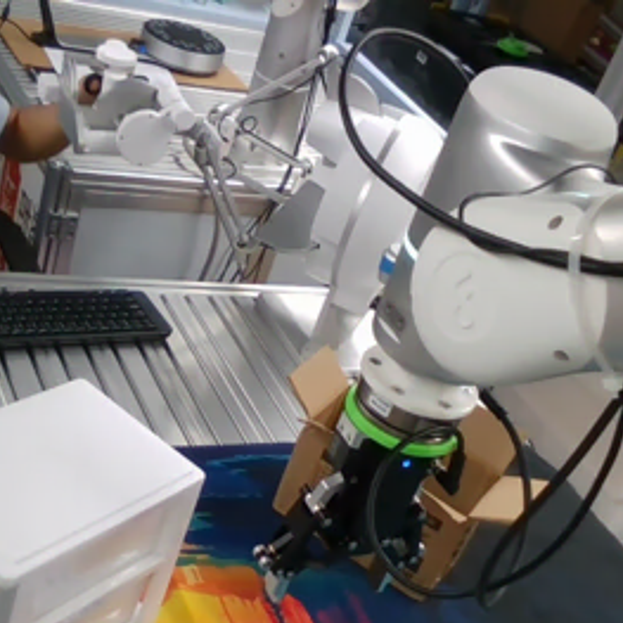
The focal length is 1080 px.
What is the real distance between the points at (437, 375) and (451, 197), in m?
0.12
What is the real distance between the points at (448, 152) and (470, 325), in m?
0.18
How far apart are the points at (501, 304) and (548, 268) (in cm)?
3.1
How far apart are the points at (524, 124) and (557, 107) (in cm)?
2.1
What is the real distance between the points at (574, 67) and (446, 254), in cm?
15.9
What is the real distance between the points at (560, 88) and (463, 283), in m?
0.16
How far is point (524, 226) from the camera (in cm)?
52.5
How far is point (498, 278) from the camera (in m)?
0.53
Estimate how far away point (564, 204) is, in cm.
52.4
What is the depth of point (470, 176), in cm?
66.9
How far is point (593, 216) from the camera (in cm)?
50.4
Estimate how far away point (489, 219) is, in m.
0.54
